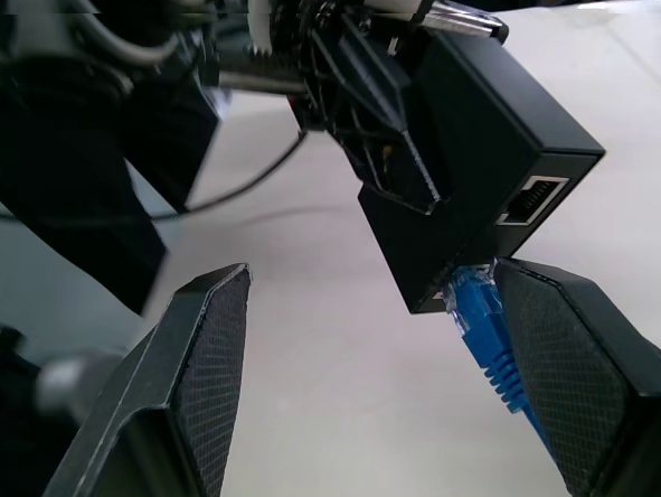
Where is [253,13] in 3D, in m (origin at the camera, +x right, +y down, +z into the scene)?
(-0.025, -0.075, 0.141)

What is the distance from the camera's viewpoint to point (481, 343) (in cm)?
10.0

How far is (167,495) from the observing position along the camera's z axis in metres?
0.06

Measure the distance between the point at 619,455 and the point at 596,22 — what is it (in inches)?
23.36

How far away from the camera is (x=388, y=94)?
103mm

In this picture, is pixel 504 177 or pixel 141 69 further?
pixel 141 69

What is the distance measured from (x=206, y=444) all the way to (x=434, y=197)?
69mm

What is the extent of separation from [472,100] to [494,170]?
0.053ft

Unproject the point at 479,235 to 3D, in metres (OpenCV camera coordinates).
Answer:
(0.033, -0.003, 0.098)

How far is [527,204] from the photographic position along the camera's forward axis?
0.306ft

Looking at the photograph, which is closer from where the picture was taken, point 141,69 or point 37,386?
point 141,69

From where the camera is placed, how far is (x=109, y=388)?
6.2 centimetres

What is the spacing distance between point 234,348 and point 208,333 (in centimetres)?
1.5

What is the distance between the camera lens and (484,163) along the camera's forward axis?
93 mm

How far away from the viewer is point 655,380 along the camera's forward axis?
0.06 m

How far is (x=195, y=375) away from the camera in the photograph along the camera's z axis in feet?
0.21

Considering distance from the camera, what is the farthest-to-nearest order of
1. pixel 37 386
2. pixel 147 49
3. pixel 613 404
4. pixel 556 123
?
pixel 37 386 > pixel 147 49 > pixel 556 123 > pixel 613 404

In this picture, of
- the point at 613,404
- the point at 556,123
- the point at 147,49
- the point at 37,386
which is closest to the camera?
the point at 613,404

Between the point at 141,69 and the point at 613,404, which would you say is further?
the point at 141,69

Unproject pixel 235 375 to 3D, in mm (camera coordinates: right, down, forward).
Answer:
(-18, 25, 85)

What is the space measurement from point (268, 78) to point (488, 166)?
0.10 metres

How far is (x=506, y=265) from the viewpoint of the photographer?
90 mm

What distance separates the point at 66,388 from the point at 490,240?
396 mm
